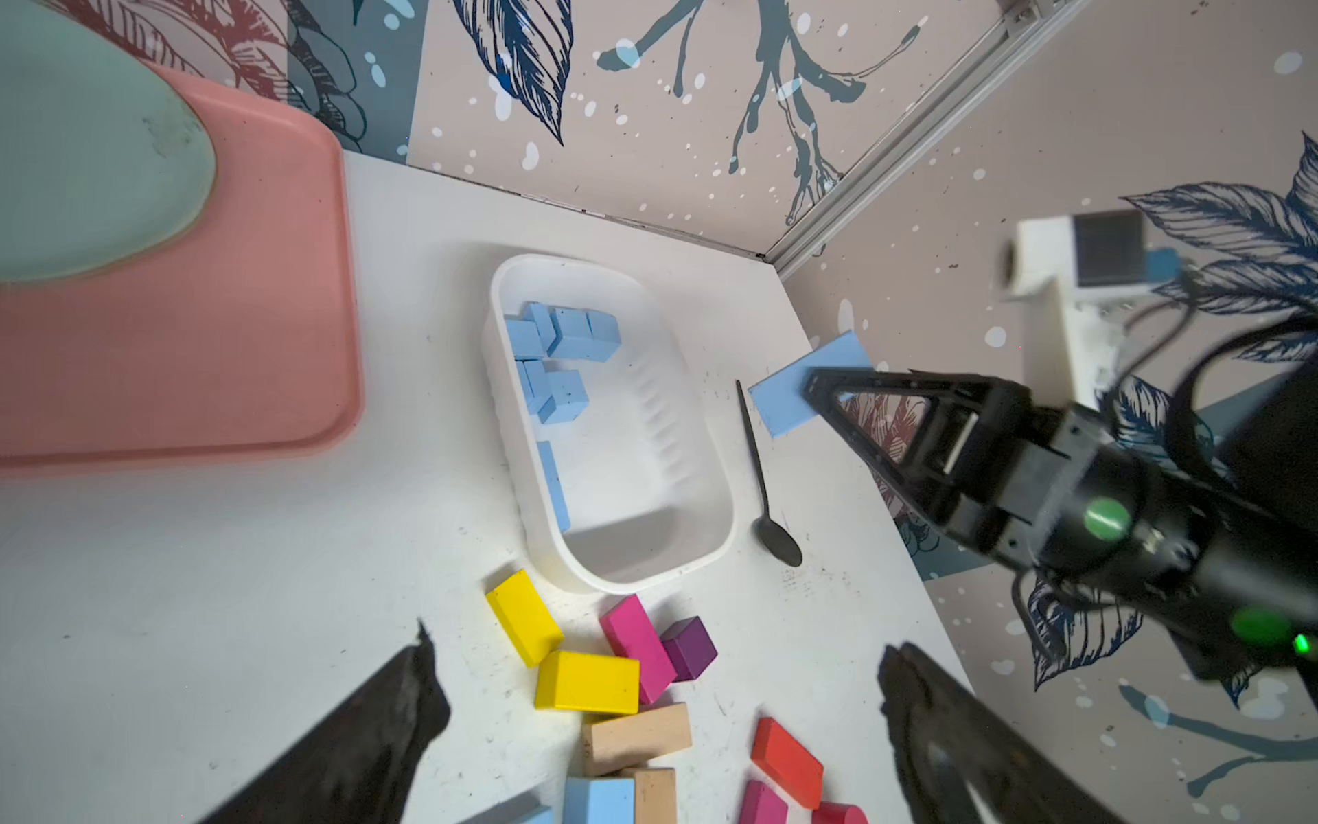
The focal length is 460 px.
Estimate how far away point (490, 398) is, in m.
0.358
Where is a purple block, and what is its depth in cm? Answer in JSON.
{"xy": [688, 645], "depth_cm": 32.7}
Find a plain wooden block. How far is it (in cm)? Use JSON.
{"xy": [656, 782], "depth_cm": 27.3}
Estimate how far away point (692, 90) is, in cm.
49.3
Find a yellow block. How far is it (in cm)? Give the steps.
Position in the image: (533, 630)
Edge pixels: (503, 582), (547, 655)
Size in pixels = √((547 − 503)² + (655 − 582)²) = 85 px
Physical size ≈ 5.0 cm
Distance = focal length × physical size / size in pixels = 460 × 5.0 / 85 = 27.1 cm
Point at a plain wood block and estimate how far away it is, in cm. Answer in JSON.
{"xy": [633, 739], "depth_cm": 29.1}
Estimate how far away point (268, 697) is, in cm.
21.9
